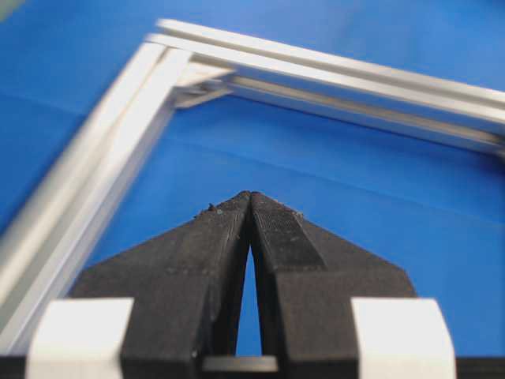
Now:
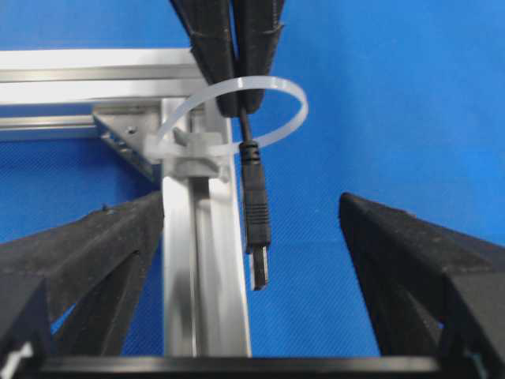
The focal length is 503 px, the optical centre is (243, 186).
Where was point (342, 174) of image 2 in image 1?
out of view
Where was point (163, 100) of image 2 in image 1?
out of view
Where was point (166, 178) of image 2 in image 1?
out of view
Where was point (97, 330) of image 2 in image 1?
on the gripper
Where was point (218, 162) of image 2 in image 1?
out of view
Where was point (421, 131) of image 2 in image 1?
out of view
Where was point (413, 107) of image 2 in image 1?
out of view
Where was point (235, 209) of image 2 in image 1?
out of view
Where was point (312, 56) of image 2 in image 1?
out of view
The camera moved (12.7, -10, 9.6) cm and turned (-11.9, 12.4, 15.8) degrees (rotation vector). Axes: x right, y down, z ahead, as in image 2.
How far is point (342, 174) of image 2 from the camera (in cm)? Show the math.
Match in image 1: out of view, so can't triangulate
Depth by eye ≈ 23.9 cm
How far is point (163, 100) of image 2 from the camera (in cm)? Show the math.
Match in image 1: out of view, so can't triangulate
Depth by eye ≈ 22.0 cm
